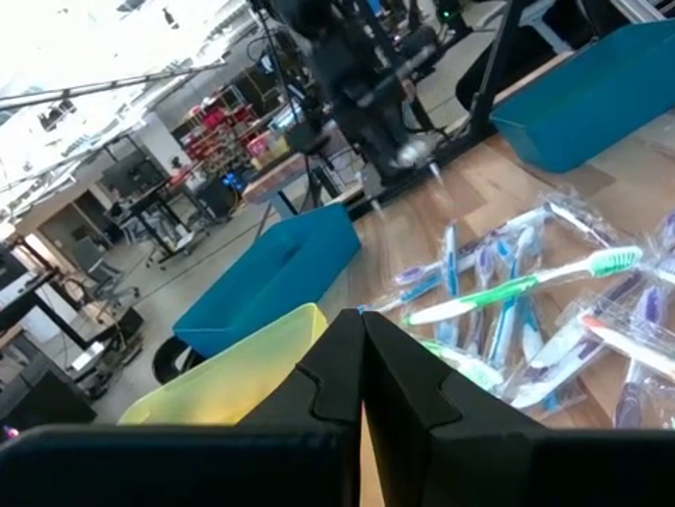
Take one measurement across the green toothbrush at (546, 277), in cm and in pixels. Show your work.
Physical size ≈ 18.0 cm
Edges: (410, 314), (643, 252)
Size in pixels = √((643 − 410)² + (314 − 252)²) = 241 px
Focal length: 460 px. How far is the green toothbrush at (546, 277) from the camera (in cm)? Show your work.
Distance = focal length × physical size ÷ size in pixels = 460 × 18.0 ÷ 241 = 34.4 cm
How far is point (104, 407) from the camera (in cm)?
353.8
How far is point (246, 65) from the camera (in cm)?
497.2
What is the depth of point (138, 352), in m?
4.151
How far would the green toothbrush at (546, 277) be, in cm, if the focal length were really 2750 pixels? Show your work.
Distance = focal length × physical size ÷ size in pixels = 2750 × 18.0 ÷ 241 = 205.4 cm
